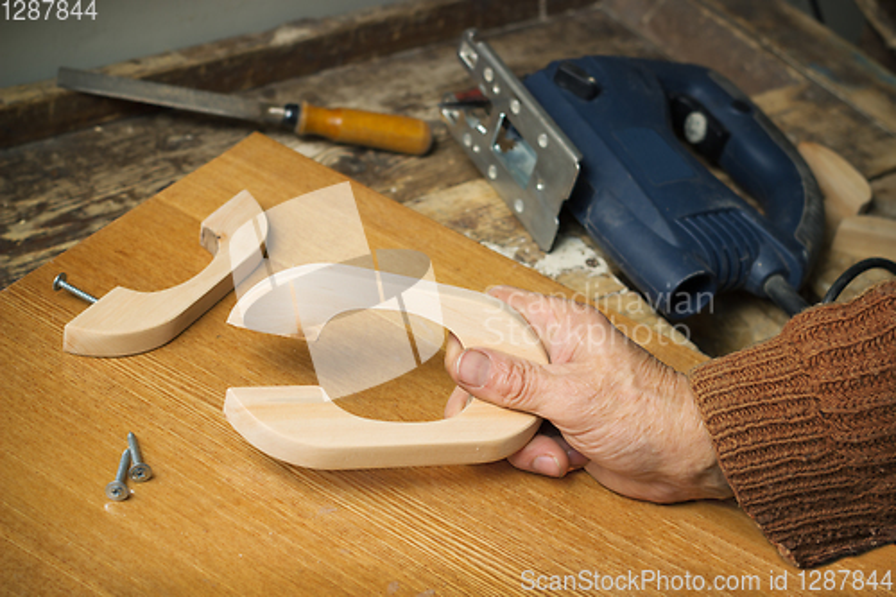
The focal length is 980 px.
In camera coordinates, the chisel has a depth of 695 millimetres.
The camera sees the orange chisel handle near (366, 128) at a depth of 696 millimetres.
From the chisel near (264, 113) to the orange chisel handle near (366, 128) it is 73 millimetres.
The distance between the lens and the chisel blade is 678 millimetres.
